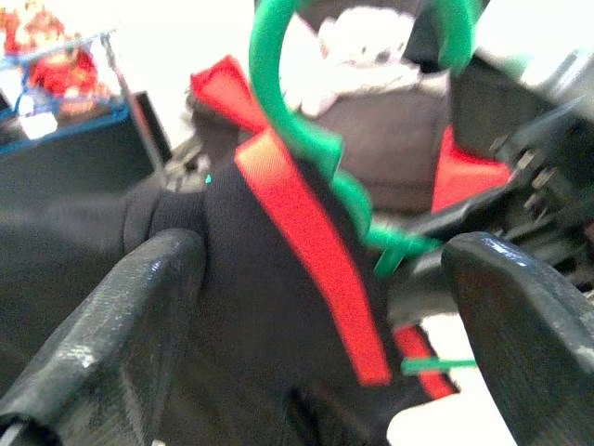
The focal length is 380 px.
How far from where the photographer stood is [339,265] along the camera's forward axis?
4.28 inches

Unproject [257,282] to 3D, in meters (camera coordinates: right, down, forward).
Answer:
(-0.012, 0.017, 0.106)

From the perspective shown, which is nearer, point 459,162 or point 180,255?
point 180,255

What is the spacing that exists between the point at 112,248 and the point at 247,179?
0.046 metres

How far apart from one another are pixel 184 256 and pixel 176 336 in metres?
0.018

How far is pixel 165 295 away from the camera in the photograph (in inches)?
2.87

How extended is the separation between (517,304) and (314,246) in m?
0.053

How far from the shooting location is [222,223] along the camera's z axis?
0.360 ft

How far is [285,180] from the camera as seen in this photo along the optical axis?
10.3 cm

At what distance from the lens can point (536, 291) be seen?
6.6 cm

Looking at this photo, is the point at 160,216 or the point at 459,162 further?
the point at 459,162

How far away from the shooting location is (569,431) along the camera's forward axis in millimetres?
60

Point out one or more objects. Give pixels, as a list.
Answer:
- hook (264, 70)

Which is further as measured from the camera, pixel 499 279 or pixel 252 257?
pixel 252 257

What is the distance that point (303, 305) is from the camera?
0.364ft

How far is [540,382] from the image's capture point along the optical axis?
6.4cm

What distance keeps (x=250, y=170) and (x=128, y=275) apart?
0.048m

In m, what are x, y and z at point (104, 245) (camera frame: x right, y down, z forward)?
(-0.058, 0.007, 0.112)
